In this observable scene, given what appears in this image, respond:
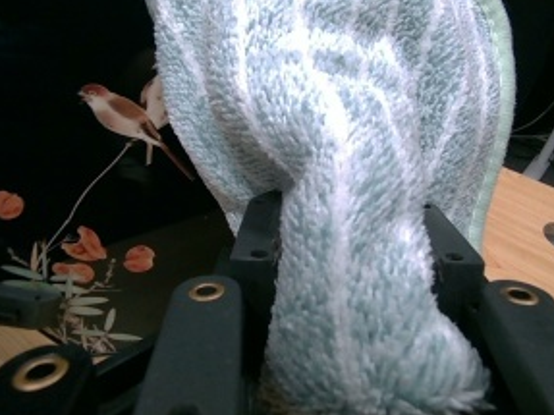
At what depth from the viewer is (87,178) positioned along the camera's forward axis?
0.210 meters

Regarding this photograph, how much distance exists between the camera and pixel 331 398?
2.58 inches

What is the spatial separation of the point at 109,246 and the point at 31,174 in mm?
51

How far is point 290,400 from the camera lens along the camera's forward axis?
0.068 meters

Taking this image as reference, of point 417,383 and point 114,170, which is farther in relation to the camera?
point 114,170

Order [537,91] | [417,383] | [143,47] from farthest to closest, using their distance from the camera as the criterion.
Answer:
1. [537,91]
2. [143,47]
3. [417,383]

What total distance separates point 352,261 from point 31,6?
0.574ft

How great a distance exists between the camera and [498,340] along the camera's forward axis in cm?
6.2

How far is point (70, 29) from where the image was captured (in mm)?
180

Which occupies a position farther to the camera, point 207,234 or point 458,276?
point 207,234

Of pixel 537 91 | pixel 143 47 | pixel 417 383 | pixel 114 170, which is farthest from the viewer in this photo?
pixel 537 91

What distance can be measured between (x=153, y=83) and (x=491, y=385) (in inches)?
7.14

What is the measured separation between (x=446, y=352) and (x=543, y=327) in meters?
0.015

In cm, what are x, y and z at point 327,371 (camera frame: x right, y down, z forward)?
(0.8, 2.6, 6.6)

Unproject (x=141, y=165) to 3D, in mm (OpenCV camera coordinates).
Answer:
(-66, -21, 212)

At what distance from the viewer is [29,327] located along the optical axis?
23.0cm

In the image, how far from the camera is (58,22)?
17.8 centimetres

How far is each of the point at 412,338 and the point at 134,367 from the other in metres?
0.045

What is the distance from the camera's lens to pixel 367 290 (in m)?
0.069

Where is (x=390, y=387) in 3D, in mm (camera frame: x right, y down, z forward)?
(18, 28, 64)

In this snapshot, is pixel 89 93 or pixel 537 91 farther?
pixel 537 91

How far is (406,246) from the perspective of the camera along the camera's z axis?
0.240 ft

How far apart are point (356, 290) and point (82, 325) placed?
0.227 meters
